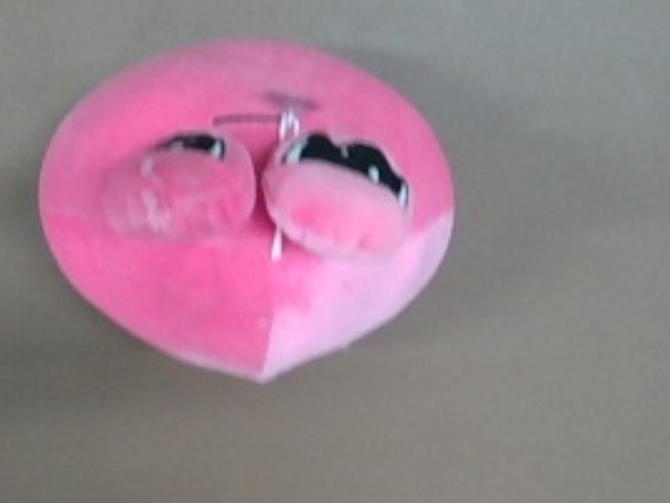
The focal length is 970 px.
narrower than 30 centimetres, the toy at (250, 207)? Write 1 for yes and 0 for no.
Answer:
1
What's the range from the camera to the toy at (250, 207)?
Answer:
~343 millimetres
